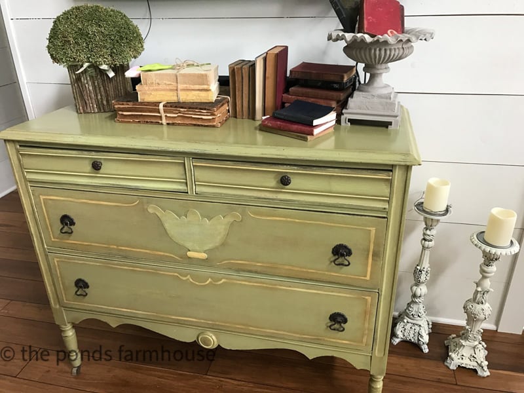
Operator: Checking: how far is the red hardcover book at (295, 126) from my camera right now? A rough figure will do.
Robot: 1.6m
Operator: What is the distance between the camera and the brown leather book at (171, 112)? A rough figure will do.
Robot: 1.7m
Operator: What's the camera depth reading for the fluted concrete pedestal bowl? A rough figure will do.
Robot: 1.6m
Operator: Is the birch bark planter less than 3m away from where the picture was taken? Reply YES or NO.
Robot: YES
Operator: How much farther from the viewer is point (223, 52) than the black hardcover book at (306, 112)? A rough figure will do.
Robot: 0.4m
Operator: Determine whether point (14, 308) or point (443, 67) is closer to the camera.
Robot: point (443, 67)
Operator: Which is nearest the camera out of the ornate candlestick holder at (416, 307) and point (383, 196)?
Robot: point (383, 196)
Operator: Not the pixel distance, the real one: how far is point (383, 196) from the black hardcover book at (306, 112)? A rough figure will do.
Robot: 0.3m
